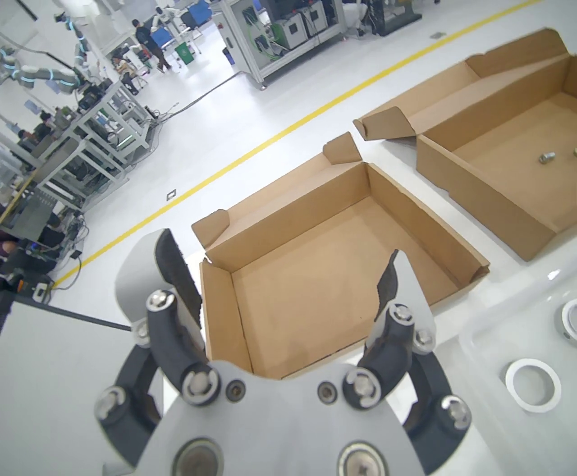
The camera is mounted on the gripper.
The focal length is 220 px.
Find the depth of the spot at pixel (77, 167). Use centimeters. It's 334.7 centimeters away.
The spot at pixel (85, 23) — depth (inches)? It's 145.8 inches away.
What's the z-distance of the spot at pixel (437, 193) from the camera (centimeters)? 32.9 centimeters, roughly.
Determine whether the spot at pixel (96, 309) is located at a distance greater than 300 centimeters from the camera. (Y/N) N
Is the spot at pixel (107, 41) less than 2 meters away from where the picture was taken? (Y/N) N
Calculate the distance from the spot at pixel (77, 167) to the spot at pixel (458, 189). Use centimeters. approx 486.6 centimeters
